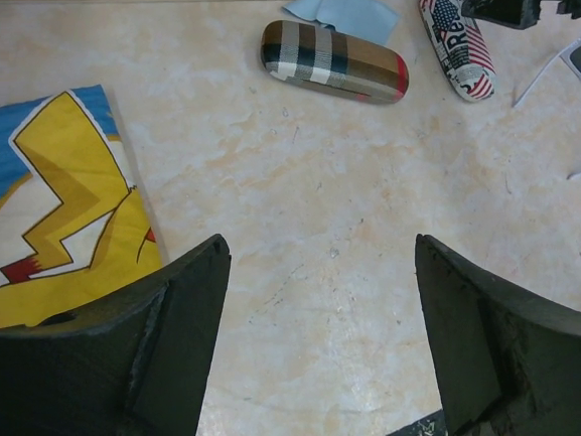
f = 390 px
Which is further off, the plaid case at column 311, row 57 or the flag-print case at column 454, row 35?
flag-print case

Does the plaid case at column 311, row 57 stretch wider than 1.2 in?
Yes

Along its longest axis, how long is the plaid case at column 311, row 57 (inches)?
6.1

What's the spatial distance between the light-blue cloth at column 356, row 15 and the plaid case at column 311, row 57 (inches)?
4.4

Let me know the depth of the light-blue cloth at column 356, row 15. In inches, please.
17.4

